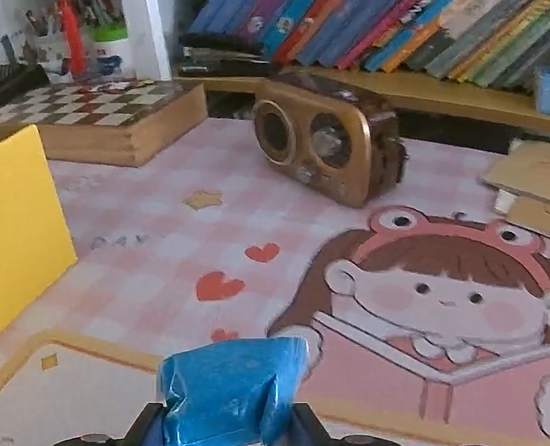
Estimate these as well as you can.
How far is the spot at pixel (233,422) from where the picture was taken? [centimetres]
It's roughly 12.6 centimetres from the lens.
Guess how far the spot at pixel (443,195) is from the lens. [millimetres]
It's roughly 443 millimetres from the lens.
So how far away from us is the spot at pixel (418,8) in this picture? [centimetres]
It's about 55.4 centimetres away.
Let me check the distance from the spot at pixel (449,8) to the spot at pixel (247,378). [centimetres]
Best guess: 53.6 centimetres.
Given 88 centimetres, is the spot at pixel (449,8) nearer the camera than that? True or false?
True
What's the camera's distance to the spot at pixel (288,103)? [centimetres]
Looks like 43.2 centimetres.
